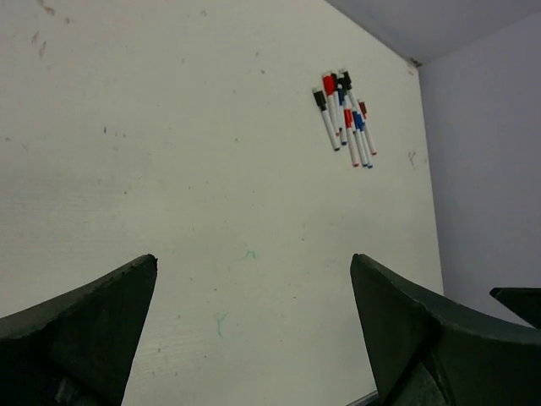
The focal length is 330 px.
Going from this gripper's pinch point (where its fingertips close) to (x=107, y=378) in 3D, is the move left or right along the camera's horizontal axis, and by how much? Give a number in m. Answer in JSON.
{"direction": "left", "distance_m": 0.045}

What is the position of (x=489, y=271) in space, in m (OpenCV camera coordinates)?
(0.486, 0.151, 0.743)

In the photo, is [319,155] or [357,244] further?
[357,244]

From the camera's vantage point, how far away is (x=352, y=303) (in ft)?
1.77

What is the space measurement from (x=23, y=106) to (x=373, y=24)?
700 mm

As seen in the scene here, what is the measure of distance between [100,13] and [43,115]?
0.419 feet

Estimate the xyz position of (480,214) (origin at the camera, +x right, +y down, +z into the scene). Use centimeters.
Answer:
(48.0, 2.1, 76.5)

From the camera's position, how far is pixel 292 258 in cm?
46.4

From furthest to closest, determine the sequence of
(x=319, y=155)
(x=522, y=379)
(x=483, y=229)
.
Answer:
1. (x=483, y=229)
2. (x=319, y=155)
3. (x=522, y=379)

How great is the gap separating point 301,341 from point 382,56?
2.058 ft

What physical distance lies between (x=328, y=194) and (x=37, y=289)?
0.40 metres

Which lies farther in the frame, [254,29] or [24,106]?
[254,29]

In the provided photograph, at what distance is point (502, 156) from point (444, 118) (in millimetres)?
172

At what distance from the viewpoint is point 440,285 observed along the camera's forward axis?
76.7cm

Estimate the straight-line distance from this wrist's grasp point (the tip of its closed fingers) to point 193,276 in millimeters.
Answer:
235

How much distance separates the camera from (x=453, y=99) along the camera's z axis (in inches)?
32.74

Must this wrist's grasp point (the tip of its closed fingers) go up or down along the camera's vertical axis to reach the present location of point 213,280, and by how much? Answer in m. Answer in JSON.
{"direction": "down", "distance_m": 0.061}

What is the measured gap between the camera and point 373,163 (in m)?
0.64

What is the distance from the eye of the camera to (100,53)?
329 mm

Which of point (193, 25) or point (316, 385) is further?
point (316, 385)

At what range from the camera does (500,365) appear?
0.06 m

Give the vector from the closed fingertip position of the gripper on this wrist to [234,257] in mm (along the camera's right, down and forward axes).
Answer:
(-42, 39, 252)

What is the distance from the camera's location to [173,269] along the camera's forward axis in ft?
1.14

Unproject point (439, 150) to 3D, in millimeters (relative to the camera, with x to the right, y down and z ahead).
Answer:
(425, -141, 847)

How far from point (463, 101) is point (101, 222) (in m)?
0.85

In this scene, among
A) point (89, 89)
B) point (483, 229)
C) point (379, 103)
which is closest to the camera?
point (89, 89)

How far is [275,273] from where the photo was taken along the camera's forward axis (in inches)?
17.29
